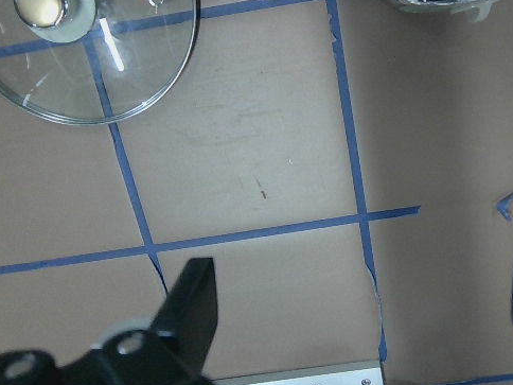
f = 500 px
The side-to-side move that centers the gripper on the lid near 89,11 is 23.3 centimetres left.
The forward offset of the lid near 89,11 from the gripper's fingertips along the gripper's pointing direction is 30.8 centimetres.
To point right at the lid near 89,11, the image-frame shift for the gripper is up.
